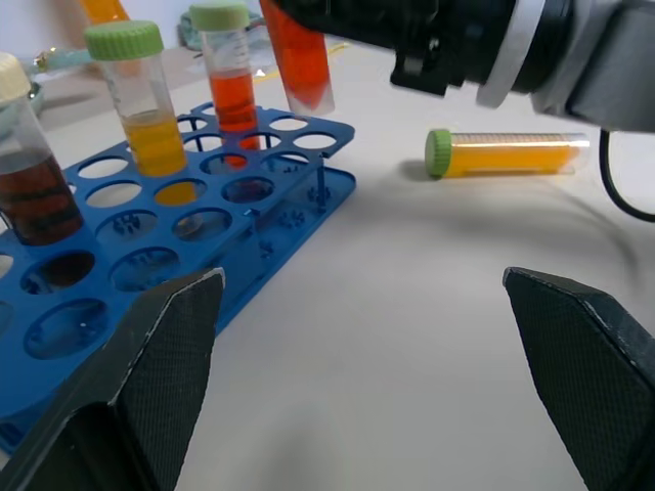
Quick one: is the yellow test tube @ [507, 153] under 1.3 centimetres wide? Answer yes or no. no
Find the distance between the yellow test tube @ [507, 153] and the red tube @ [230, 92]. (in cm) about 20.4 centimetres
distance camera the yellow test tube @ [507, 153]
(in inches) about 11.8 inches
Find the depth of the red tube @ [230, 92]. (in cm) about 27.4 centimetres
